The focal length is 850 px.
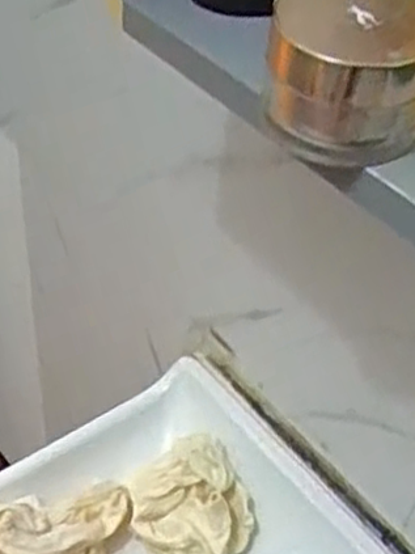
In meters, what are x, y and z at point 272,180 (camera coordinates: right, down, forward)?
(0.040, -0.059, 0.529)

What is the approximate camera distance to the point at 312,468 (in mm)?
623

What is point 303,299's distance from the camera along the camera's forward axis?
0.574 m

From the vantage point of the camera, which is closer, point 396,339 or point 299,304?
point 396,339

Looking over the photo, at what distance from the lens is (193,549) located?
57.8 centimetres

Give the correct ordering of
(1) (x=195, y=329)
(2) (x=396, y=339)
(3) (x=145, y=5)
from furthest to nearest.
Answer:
(1) (x=195, y=329)
(2) (x=396, y=339)
(3) (x=145, y=5)

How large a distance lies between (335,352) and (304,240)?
0.080 m

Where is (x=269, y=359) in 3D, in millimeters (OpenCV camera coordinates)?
(44, 60, 619)

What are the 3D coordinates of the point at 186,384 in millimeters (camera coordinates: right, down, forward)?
(-17, 85, 666)

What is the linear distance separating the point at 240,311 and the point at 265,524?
0.157 metres

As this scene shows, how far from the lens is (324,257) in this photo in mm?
543

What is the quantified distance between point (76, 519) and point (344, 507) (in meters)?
0.190

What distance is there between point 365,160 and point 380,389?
0.266 metres

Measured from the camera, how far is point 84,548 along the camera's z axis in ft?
1.874

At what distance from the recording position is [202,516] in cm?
58.4

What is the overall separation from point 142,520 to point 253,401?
0.127 metres

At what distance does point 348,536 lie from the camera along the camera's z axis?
1.935 feet

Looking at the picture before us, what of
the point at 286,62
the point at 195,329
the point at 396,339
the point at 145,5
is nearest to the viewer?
the point at 286,62

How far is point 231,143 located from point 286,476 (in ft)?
0.821

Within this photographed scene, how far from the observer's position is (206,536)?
1.898 feet

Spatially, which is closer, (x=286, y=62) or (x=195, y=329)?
(x=286, y=62)

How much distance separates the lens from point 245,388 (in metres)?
0.654

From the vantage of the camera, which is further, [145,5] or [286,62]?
[145,5]
